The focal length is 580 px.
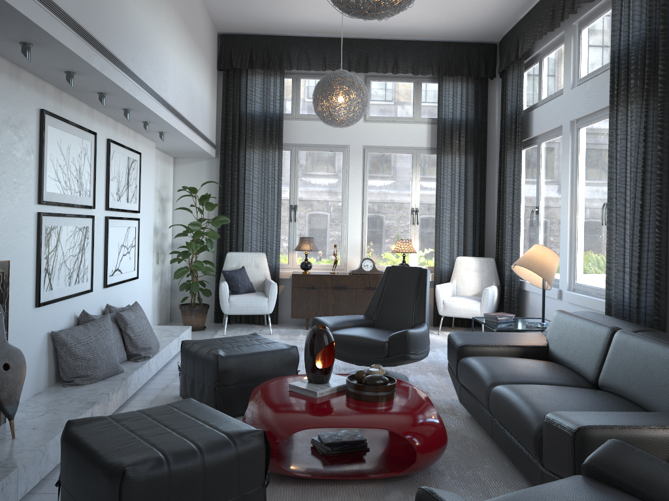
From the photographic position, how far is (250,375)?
3.37 m

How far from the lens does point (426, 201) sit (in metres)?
6.81

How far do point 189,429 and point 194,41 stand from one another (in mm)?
4141

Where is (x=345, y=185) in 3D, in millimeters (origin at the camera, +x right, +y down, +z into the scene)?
(133, -486, 6739)

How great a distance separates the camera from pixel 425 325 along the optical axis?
13.6 ft

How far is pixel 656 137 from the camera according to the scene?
3.66 metres

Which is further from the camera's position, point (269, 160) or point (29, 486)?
point (269, 160)

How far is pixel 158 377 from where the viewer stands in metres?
4.19

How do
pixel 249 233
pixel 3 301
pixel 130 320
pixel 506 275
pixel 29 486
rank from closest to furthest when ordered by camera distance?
1. pixel 29 486
2. pixel 3 301
3. pixel 130 320
4. pixel 506 275
5. pixel 249 233

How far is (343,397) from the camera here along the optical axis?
272 centimetres

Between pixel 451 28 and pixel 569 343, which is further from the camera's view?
pixel 451 28

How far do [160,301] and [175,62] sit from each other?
2728 millimetres

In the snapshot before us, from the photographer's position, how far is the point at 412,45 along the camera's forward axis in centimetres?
661

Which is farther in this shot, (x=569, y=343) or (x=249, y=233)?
(x=249, y=233)

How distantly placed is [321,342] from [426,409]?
0.58 meters

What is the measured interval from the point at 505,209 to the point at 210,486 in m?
5.12

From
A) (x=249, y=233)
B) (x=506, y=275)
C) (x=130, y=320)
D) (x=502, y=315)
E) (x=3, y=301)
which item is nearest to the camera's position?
(x=3, y=301)

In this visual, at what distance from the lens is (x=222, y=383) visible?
328 centimetres

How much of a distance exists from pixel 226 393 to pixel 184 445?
4.61 ft

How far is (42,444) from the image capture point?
2.47 m

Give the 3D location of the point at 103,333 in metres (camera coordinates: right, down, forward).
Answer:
(-1.44, 0.66, 3.61)

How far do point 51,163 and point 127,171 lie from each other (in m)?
1.34

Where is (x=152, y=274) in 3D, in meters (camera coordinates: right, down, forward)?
(-1.85, 0.48, 5.89)
